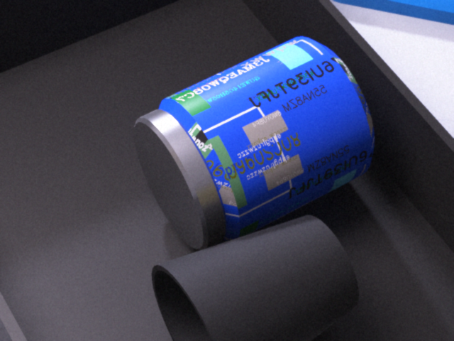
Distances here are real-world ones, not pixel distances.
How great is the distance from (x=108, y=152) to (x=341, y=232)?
152mm

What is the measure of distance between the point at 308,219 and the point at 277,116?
0.058 m

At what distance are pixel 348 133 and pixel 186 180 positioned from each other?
0.096 m

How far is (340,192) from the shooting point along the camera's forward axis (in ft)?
2.163

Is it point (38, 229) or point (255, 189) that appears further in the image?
point (38, 229)

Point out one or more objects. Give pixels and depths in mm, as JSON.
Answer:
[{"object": "cup", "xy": [259, 286], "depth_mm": 535}]

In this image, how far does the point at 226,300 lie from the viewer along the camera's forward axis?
0.526 metres

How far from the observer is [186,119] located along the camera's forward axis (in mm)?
579

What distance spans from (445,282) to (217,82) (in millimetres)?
176

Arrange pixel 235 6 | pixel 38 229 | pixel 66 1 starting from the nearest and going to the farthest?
pixel 38 229 < pixel 66 1 < pixel 235 6

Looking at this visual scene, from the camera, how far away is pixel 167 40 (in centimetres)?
72.8

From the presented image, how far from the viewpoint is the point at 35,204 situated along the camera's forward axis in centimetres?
64.7

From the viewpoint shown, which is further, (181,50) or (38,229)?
(181,50)

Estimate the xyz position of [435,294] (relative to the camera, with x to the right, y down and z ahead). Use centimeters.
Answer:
(12.0, 7.1, 62.0)

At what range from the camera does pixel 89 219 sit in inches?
25.28

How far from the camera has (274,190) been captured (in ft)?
1.916

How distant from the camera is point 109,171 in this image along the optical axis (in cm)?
66.3

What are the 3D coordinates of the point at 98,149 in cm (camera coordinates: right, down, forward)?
(-8.0, -1.3, 67.2)
